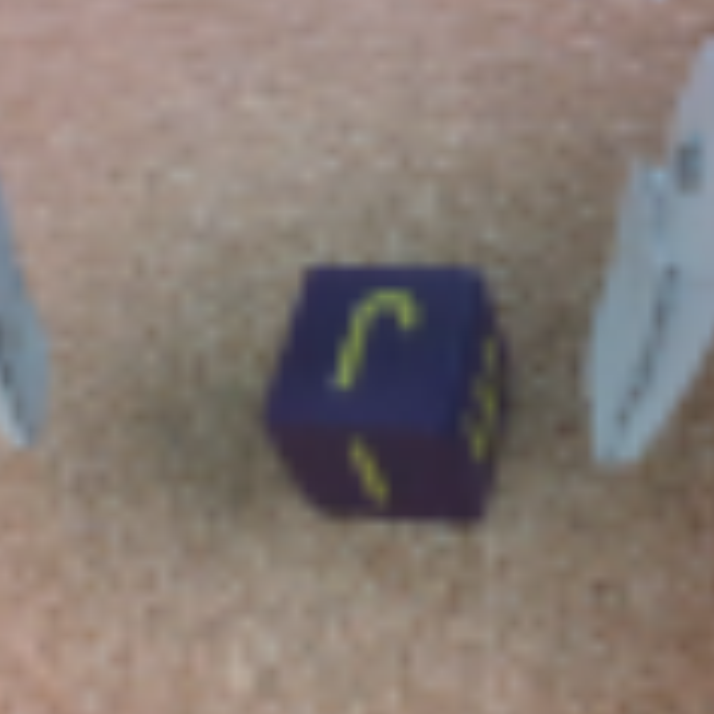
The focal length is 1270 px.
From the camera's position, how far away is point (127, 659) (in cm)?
23.9

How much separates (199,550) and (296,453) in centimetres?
3.7

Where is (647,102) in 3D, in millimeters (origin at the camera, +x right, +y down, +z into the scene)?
(65, -57, 290)

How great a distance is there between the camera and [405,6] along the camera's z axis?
0.333 metres

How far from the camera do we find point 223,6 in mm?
353

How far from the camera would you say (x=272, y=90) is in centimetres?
32.6

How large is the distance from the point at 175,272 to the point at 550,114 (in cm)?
9.4

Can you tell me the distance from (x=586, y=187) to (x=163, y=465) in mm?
110

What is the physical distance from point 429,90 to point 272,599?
5.37 inches

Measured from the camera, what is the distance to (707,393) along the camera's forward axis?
0.795 feet

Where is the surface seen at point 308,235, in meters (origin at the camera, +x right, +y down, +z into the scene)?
(-0.011, -0.028, 0.293)

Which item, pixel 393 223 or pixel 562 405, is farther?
pixel 393 223

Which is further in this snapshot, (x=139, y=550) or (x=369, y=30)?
(x=369, y=30)

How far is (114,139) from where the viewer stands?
33.1 cm

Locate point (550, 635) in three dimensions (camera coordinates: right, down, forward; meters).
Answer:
(0.034, 0.049, 0.221)

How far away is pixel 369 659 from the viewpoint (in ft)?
0.745

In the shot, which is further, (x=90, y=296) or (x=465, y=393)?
(x=90, y=296)

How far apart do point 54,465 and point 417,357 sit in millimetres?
94

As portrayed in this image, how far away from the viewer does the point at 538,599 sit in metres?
0.226

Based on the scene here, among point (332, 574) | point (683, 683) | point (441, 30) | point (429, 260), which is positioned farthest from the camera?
point (441, 30)

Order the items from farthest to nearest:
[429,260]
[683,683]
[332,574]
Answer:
[429,260], [332,574], [683,683]

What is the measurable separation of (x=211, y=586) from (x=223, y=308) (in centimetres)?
6.9

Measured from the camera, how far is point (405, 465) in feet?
0.732
